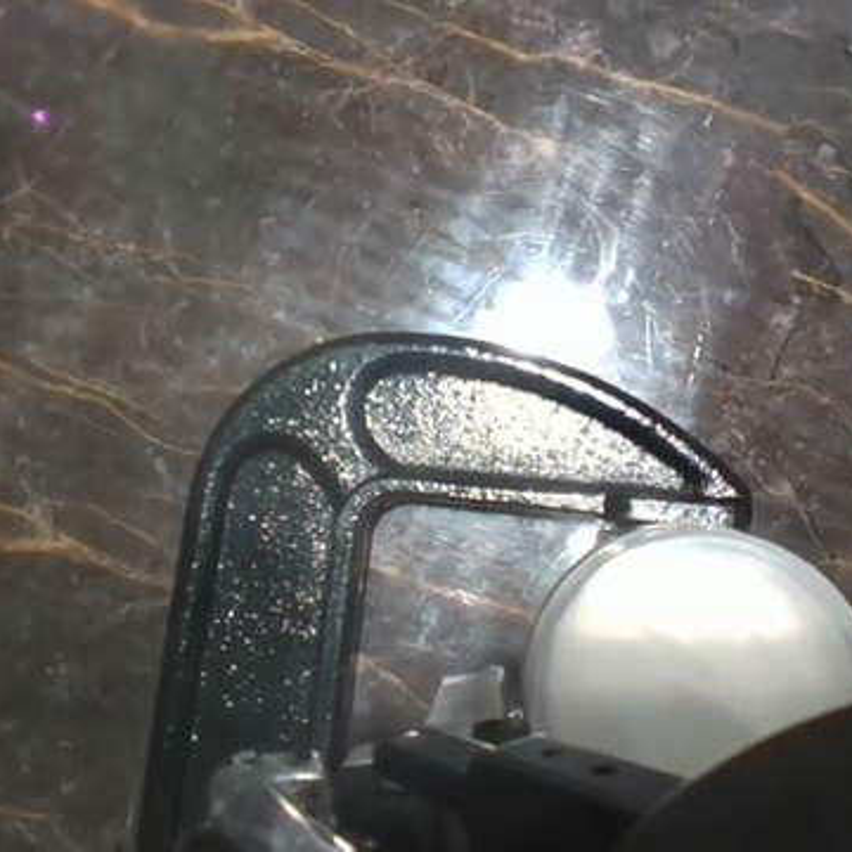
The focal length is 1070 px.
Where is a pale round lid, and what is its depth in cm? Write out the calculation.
Location: (701, 647)
Opposite edges: (528, 711), (828, 584)
Size in the image = √((828 - 528)² + (711 - 584)²) = 326 px
Actual size ≈ 6.2 cm
Depth = focal length · actual size / size in the image = 1070 · 6.2 / 326 = 20.3 cm
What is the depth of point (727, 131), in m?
0.29
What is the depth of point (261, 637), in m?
0.27
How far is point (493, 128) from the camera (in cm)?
29.1
